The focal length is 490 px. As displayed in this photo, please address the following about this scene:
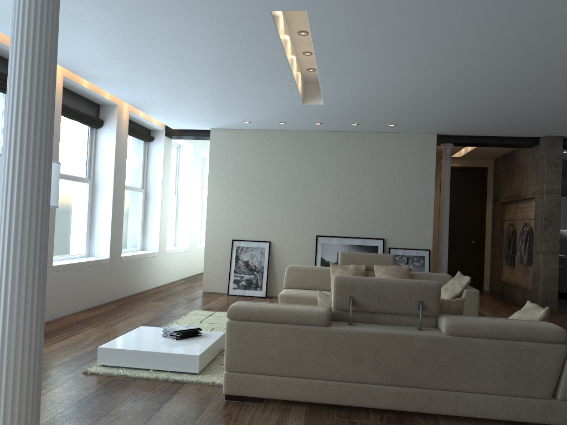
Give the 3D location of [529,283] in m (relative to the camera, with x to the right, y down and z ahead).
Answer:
(4.51, 1.31, 9.01)

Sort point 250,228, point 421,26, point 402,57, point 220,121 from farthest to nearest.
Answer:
point 250,228 → point 220,121 → point 402,57 → point 421,26

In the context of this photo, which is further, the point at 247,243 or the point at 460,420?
the point at 247,243

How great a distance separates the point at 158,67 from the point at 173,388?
3.47 metres

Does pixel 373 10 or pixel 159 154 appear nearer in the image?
pixel 373 10

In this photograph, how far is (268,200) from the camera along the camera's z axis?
28.9 ft

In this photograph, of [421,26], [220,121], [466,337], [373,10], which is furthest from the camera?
[220,121]

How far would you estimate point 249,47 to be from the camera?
4738mm

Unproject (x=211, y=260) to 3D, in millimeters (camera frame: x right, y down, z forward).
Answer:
(-1302, 870, 8919)

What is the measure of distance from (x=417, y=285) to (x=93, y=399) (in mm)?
2471

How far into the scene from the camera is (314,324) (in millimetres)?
3531

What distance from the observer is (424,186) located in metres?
8.48

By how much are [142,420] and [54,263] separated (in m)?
3.78

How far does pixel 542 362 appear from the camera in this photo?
3.32 meters

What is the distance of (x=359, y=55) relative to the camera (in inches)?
189

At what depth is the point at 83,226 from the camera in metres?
7.27

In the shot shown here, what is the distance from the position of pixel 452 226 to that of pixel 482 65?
22.7 feet

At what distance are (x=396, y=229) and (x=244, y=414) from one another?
18.8 ft

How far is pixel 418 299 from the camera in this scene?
3.60 metres

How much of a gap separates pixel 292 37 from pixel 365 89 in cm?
126

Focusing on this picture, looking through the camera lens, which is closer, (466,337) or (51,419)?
(51,419)

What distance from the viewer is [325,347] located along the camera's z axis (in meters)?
3.50

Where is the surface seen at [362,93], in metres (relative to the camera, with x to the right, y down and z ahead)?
(1.00, -1.50, 6.18)
